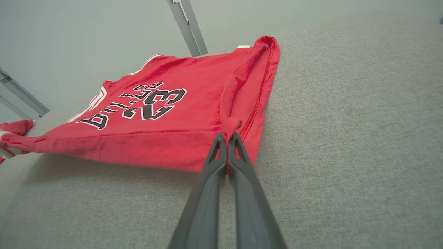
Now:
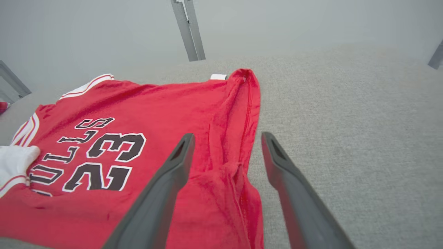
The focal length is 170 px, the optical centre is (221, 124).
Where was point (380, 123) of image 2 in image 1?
[390, 81]
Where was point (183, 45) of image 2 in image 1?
[185, 43]
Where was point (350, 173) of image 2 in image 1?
[365, 129]
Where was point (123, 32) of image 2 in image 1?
[126, 39]
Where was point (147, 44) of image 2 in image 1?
[150, 48]
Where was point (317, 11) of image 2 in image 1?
out of view
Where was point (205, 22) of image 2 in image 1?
[203, 17]
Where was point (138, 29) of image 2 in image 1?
[140, 35]
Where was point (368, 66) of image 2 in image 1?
[372, 31]
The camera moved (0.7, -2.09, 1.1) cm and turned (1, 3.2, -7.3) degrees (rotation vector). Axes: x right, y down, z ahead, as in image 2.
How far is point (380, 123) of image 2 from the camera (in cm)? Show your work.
Match in image 1: (390, 81)
Lens distortion: too large to triangulate
Depth by eye: about 18.6 cm
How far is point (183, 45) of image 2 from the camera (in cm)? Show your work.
Match in image 1: (185, 43)
Lens distortion: small
Corrected for the turn = (185, 43) rotated by (-1, -3.2, 7.3) degrees = (186, 41)
Shift in y = 41 - 45 = -4 px, too small to triangulate
Depth by eye: about 69.4 cm
